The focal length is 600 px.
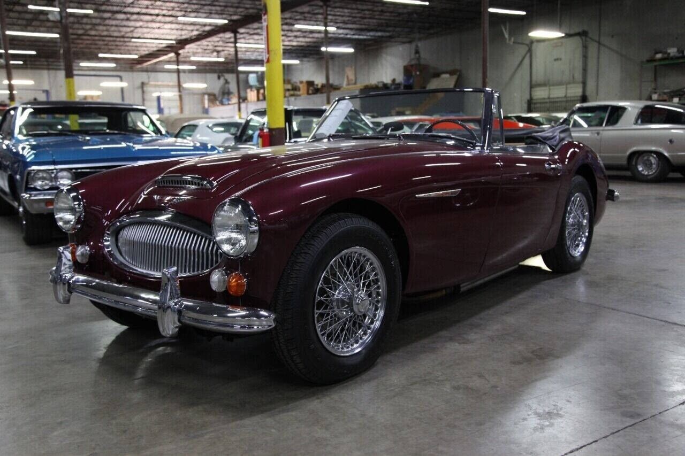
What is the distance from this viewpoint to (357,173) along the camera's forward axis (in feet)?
8.50

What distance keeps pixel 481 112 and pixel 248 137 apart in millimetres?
6495

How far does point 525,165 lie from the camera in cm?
355

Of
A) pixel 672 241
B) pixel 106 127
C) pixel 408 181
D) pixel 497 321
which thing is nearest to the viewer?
pixel 408 181

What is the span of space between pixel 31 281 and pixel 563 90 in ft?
60.9

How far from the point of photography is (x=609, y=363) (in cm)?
273

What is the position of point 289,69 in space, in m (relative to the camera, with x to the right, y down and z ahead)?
(-3.18, -9.45, 35.88)

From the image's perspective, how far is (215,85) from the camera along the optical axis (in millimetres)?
37844

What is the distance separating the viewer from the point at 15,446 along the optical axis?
2.14 meters

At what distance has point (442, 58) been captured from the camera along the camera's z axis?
24875 millimetres

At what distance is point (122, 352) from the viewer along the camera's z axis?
3049mm

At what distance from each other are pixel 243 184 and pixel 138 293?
2.03 feet

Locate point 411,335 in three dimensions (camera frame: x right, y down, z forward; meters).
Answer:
(0.36, 0.57, 3.17)

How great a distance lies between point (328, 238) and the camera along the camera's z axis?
7.89ft

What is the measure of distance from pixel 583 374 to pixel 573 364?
113 millimetres

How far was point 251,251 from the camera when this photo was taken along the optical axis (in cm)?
224

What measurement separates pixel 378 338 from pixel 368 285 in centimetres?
24

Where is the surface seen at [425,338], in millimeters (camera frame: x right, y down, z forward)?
(430, 574, 3131)

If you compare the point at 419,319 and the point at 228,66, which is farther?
the point at 228,66

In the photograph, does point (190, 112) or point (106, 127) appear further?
point (190, 112)

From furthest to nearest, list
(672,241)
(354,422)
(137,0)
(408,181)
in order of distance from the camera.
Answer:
(137,0) > (672,241) > (408,181) > (354,422)

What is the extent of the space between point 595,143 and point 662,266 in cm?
733

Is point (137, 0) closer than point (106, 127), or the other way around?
point (106, 127)
